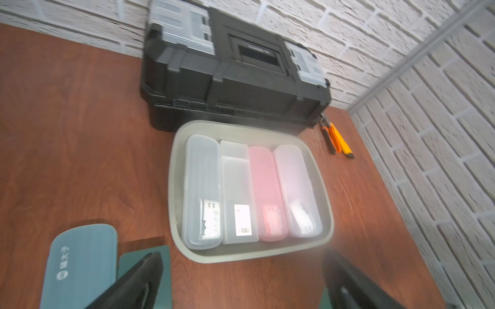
Relative to the jaws and in their own frame, the light blue case at x=81, y=263 is 8.8 inches left, 5.5 inches down and 3.5 inches forward.
The straight-line distance between the gripper tips and the barcode label at x=241, y=209 is 10.3 inches.
Straight-line range from the fingertips to the storage box at x=248, y=135: 14.2 inches.
